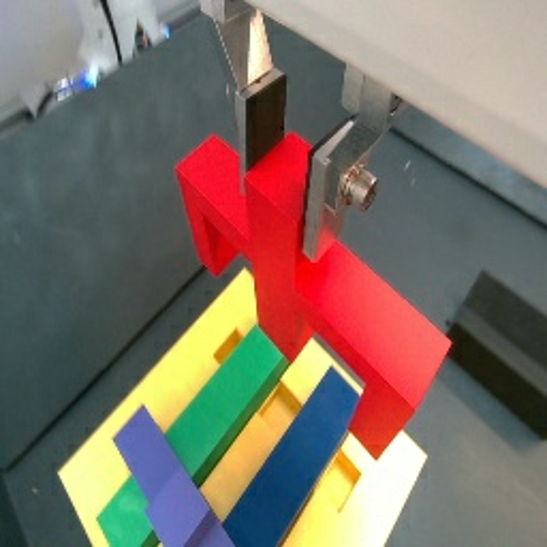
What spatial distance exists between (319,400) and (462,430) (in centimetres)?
18.0

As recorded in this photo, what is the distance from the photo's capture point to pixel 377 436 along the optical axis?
0.177 meters

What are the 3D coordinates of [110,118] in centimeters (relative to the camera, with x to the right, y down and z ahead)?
(-18.1, -13.6, 38.4)

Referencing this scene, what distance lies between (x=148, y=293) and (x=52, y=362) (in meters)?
0.115

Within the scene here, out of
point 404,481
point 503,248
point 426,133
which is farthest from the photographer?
point 426,133

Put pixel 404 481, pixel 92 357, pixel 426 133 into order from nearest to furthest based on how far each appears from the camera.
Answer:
pixel 404 481 < pixel 92 357 < pixel 426 133

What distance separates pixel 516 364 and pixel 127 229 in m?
0.467

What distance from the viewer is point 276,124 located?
0.148 metres

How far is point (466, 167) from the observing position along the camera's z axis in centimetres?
51.8

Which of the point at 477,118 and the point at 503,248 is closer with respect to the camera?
the point at 477,118

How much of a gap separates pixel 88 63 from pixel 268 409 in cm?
50.9

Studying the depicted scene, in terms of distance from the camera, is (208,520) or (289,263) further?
(208,520)

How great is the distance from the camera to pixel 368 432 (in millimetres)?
183

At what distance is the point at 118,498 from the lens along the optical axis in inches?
10.15

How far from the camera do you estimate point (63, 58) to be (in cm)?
76.1

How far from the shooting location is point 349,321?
0.506 ft

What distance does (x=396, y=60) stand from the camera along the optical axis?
66mm

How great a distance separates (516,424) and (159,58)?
0.515 metres

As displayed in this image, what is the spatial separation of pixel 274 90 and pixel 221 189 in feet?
0.211

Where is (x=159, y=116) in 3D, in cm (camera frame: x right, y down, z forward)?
(-13.4, -14.8, 41.3)

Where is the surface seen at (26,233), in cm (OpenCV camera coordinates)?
(-25.1, -3.3, 34.6)

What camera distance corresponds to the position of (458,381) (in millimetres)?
377
